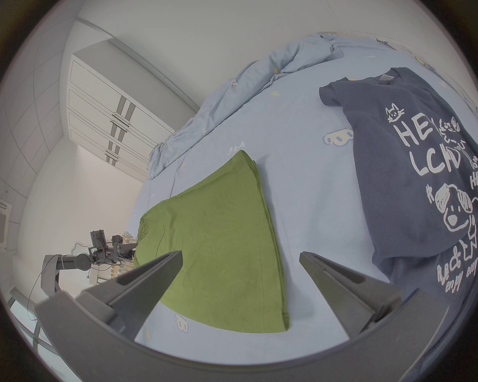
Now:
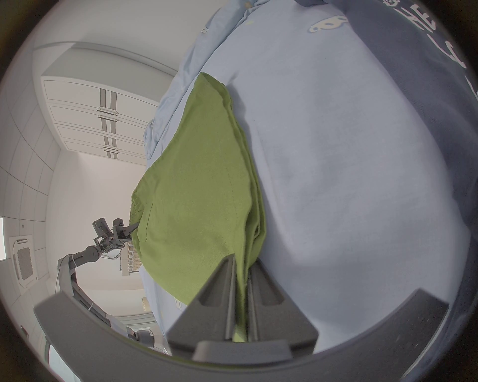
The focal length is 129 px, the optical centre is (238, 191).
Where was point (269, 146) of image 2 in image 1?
[287, 226]
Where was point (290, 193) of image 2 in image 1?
[296, 255]
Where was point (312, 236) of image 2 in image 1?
[305, 277]
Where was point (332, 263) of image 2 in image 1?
[314, 289]
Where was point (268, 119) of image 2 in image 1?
[287, 208]
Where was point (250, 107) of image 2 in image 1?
[276, 193]
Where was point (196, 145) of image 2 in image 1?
[230, 205]
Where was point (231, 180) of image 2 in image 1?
[260, 241]
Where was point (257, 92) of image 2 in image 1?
[282, 184]
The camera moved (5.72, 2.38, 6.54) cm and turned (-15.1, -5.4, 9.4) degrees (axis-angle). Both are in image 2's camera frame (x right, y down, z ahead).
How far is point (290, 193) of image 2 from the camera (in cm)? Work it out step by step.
Match in image 1: (296, 255)
Lens distortion: too large to triangulate
Depth by eye ≈ 7.0 cm
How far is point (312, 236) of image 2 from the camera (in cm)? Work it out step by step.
Match in image 1: (305, 277)
Lens distortion: too large to triangulate
Depth by eye ≈ 5.7 cm
